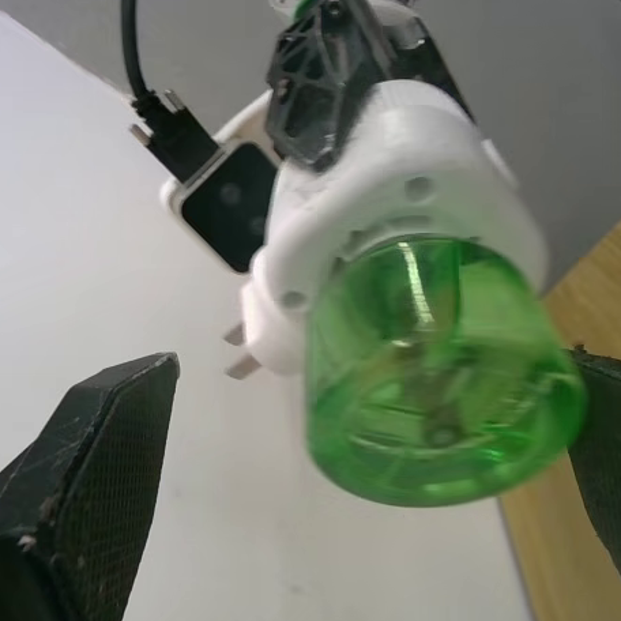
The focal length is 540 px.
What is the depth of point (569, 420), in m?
0.09
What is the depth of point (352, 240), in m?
0.10
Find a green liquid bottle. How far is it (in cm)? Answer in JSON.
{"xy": [446, 390], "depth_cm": 8.3}
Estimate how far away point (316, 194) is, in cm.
10.0
